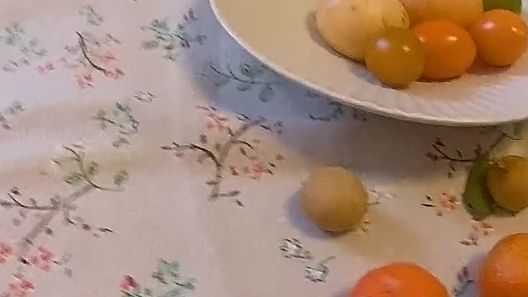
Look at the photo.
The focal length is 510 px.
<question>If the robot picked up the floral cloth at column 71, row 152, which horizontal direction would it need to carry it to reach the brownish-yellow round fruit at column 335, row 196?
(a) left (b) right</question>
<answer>(b) right</answer>
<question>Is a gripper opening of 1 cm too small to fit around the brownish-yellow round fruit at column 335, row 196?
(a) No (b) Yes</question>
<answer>(b) Yes</answer>
